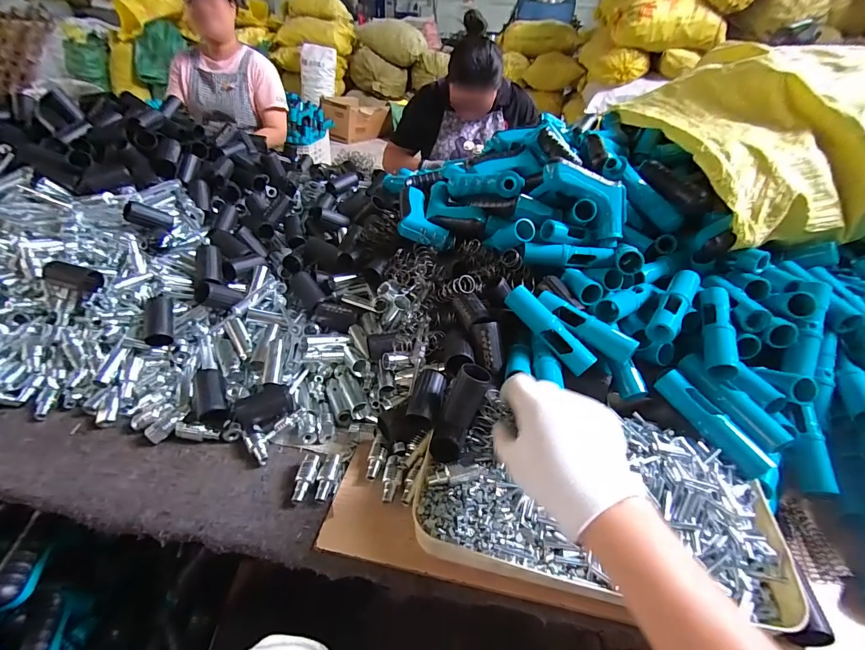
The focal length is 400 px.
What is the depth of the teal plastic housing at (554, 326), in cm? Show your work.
Edge pixels: (511, 291), (588, 369)
Real size ≈ 12.5 cm
Size in the image = √((588 − 511)² + (369 − 291)²) = 110 px
Depth = focal length × real size ÷ size in the image = 400 × 12.5 ÷ 110 = 45.5 cm
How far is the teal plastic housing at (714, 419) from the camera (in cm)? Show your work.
Edge pixels: (662, 376), (767, 474)
Real size ≈ 14.9 cm
Size in the image = √((767 − 662)² + (474 − 376)²) = 144 px
Depth = focal length × real size ÷ size in the image = 400 × 14.9 ÷ 144 = 41.4 cm
